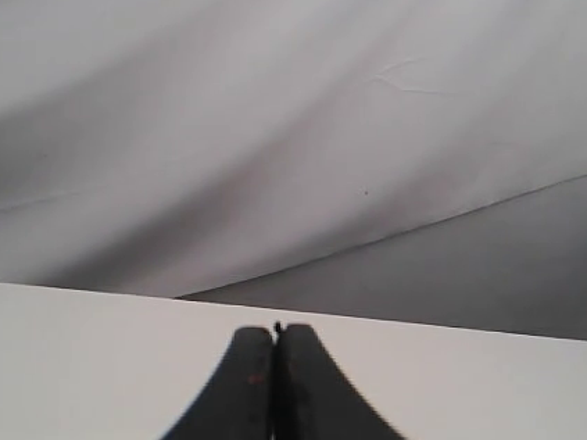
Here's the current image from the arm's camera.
What's the z-distance of the surface at (573, 65) from the camera (inches)? No need to be exact.

37 in

What distance separates the surface at (185, 118) from the camera (inches)? No need to be exact.

35 in

The surface at (17, 410) or the surface at (185, 31), which one's closer?

the surface at (17, 410)

Would you say the surface at (6, 10) lies more than 16 in from where the camera is? (Y/N)

Y

What's the as-the-crow-flies distance from the surface at (573, 65) to the surface at (185, 31) (inches)? No need to be exact.

20 in

What is the true 3D distance from the surface at (185, 118) to the surface at (6, 10) (inches)? No need to be exact.

10 in

